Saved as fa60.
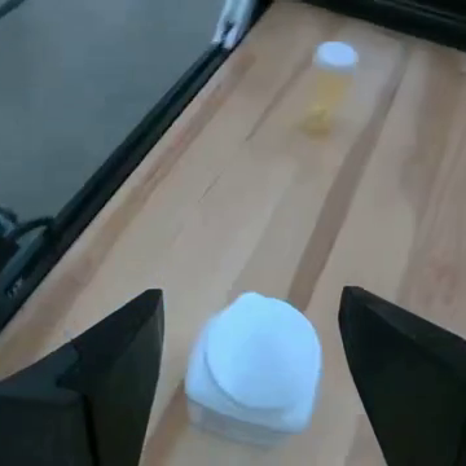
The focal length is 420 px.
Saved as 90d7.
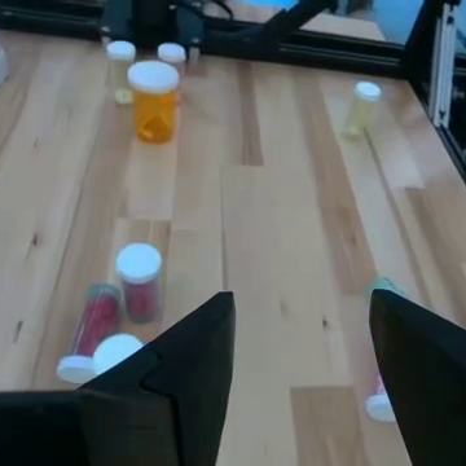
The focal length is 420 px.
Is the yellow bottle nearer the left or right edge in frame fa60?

Right.

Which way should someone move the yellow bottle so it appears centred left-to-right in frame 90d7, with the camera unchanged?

Right.

